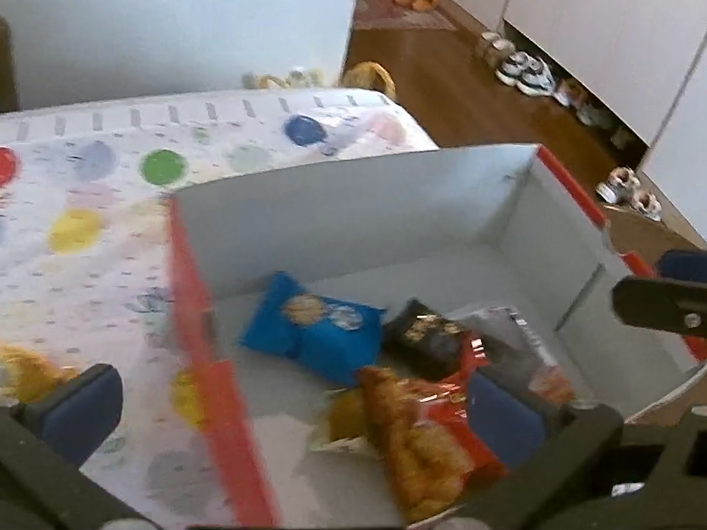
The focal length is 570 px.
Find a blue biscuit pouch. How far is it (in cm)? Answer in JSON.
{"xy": [332, 337], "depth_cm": 33.3}
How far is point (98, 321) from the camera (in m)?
0.36
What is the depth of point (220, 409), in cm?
24.9
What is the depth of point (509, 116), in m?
2.04
